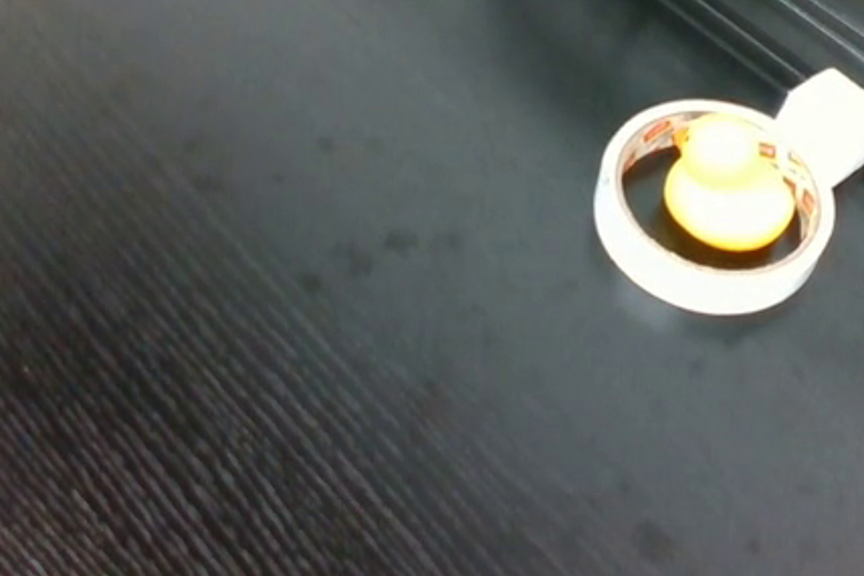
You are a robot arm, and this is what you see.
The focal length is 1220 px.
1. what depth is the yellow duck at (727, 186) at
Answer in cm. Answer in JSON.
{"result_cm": 47.3}
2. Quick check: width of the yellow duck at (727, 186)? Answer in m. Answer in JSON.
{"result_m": 0.051}
